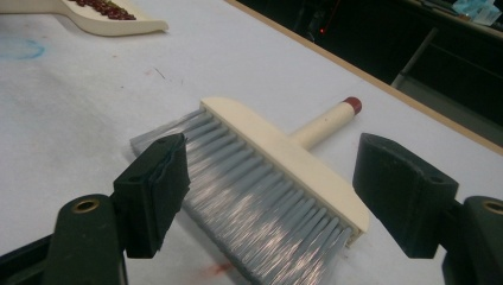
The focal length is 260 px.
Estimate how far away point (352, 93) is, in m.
0.370
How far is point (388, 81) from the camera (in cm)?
161.1
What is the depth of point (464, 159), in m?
0.313
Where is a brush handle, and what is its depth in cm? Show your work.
Position in the image: (324, 126)
Opposite edges: (321, 114), (334, 132)
Apparent size = sqrt((334 - 321)^2 + (132 - 114)^2) = 22 px
Real size ≈ 2.1 cm
Distance from the camera = focal length * real size / apparent size = 260 * 2.1 / 22 = 24.8 cm
